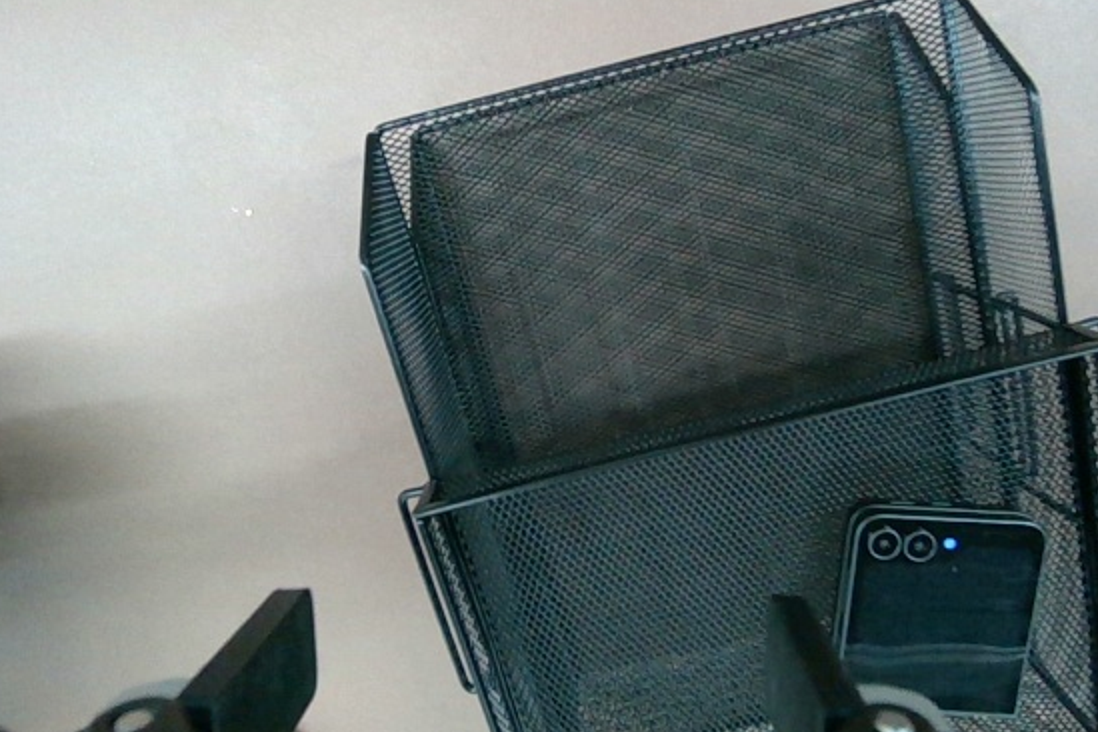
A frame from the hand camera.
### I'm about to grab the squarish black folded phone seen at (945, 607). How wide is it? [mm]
Around 72 millimeters, I'd say.

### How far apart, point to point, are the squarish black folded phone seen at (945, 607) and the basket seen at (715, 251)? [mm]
About 196 millimeters, straight-line.

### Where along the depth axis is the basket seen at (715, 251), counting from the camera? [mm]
401 millimeters from the camera.

